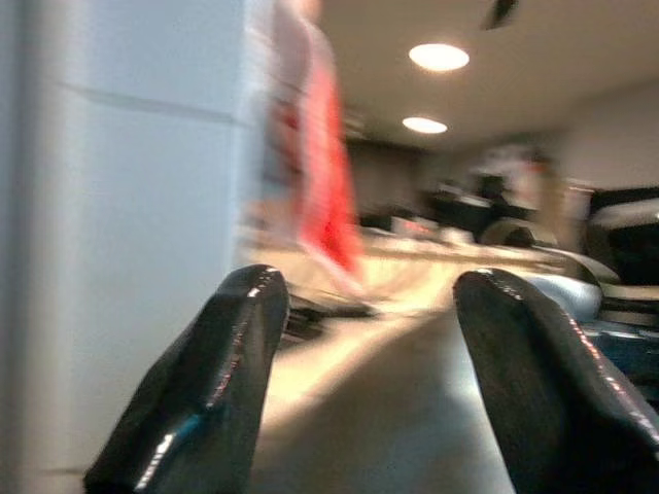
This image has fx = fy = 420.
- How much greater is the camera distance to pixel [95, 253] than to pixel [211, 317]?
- approx. 25.0 cm
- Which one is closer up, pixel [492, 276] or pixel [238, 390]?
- pixel [238, 390]
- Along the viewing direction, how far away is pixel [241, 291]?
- approx. 7.8 cm
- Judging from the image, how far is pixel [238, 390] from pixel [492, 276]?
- approx. 5.7 cm
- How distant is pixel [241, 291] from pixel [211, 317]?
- approx. 0.9 cm
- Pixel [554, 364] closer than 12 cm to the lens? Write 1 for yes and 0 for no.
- 1
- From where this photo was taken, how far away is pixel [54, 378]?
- approx. 31.0 cm
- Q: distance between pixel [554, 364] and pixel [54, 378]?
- approx. 35.4 cm
